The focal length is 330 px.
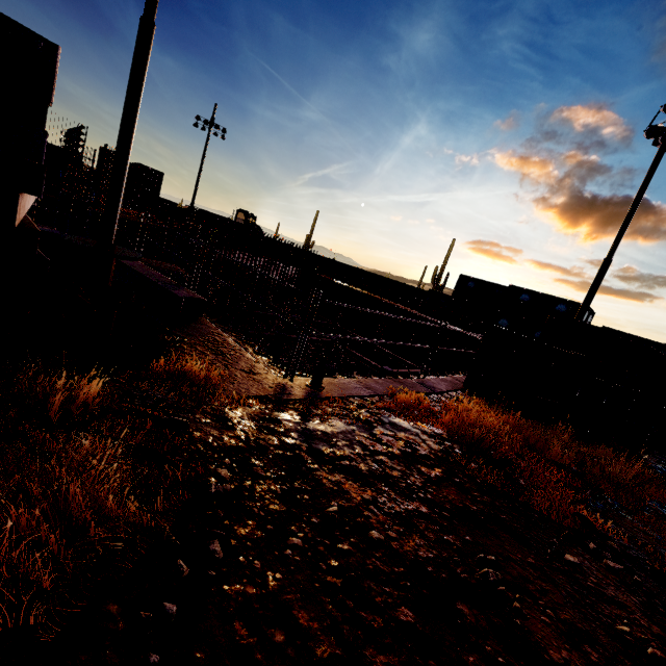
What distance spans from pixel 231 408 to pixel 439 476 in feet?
7.86

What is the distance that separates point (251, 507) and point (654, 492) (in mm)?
6867

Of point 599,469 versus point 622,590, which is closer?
point 622,590

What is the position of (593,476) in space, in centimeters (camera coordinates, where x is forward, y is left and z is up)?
(535, -419, -230)

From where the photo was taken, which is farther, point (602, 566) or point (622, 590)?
point (602, 566)

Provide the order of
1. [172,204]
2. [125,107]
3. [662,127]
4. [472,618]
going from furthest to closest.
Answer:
[172,204], [662,127], [125,107], [472,618]

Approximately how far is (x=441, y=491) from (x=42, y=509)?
320 cm

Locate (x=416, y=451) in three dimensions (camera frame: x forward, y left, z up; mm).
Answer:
(4059, -1021, -1440)

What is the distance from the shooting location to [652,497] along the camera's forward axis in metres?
5.35

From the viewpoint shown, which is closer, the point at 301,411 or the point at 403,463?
the point at 403,463

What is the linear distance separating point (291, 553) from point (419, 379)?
5.86m

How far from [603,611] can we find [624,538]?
59.4 inches

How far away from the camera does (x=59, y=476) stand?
187cm

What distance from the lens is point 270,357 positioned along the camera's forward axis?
18.6ft

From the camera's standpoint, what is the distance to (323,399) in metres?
4.73

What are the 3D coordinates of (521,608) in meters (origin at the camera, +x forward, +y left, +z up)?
(2.34, -1.33, -1.93)

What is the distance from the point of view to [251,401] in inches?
157

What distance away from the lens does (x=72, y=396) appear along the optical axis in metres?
2.62

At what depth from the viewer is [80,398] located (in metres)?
2.63

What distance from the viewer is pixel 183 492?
7.23ft

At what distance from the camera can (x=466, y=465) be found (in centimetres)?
409

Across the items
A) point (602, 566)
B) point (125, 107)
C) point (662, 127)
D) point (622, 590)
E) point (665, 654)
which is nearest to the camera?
point (665, 654)

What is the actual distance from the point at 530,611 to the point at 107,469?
119 inches
